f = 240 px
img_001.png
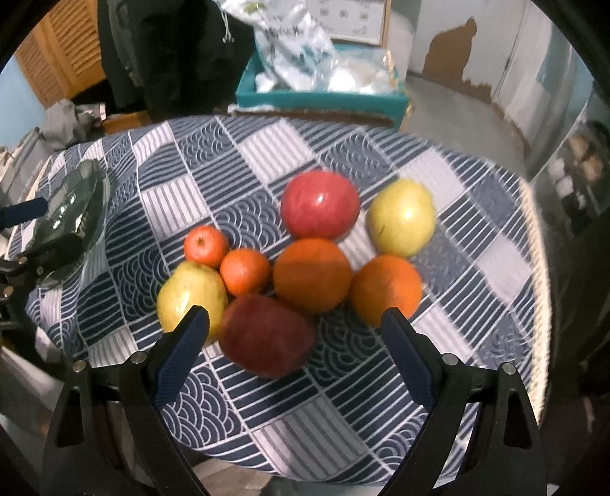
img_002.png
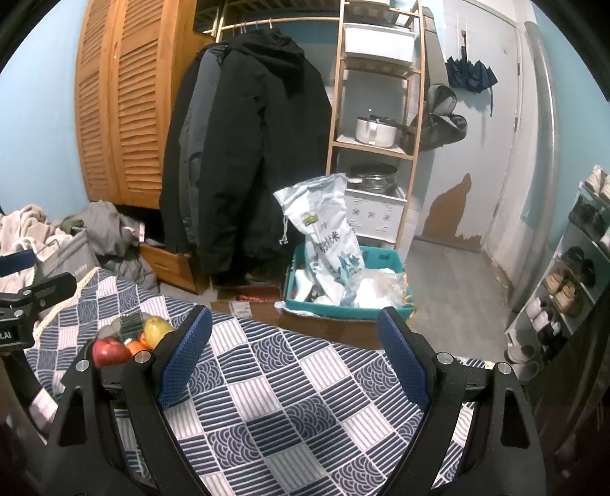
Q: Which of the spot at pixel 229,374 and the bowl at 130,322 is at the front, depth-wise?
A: The spot at pixel 229,374.
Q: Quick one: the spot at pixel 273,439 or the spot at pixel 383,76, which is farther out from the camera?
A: The spot at pixel 383,76.
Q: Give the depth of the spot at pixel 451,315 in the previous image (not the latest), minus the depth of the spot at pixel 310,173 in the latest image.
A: -51 cm.
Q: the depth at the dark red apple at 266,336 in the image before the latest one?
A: ~15 cm.
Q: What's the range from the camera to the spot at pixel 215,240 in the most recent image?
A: ~65 cm.
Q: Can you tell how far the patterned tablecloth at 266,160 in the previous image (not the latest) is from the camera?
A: ~28 cm.
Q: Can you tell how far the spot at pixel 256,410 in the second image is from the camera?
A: ~33 cm.
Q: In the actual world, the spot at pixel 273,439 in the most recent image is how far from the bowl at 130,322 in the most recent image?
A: ~41 cm.
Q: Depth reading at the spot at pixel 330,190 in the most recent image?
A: ~64 cm.
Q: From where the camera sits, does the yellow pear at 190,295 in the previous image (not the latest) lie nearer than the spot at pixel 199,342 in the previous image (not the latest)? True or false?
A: False.
